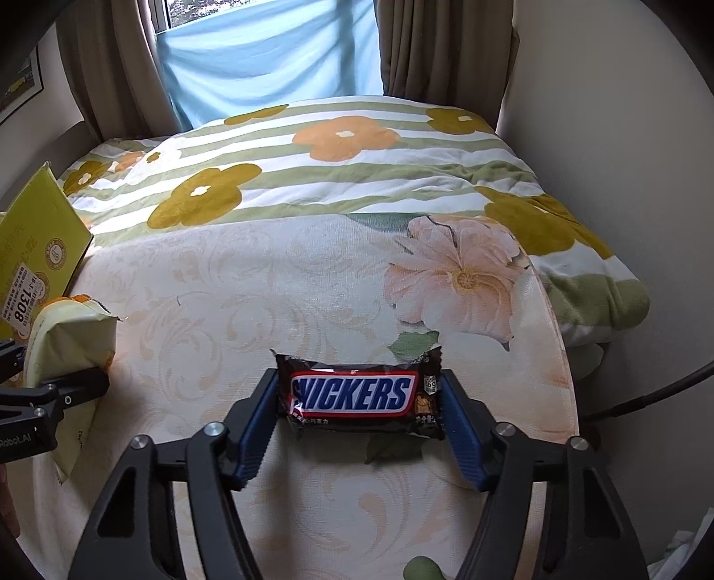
**Tell me how much more distant the spot at [375, 251] is than the spot at [479, 500].**
Around 7.7 cm

**If I'm looking through this camera, how far away is the striped floral quilt @ [334, 169]?**
Around 55.3 cm

**Which is closer to the camera if you compare the spot at [540, 221] and the spot at [550, 389]?**
The spot at [550, 389]

**How far back is the spot at [499, 231] relative to the spot at [239, 345], as seen by the camera?**
Around 3.4 cm

**Estimate the camera's range to the spot at [330, 455].**
Around 10.5 cm

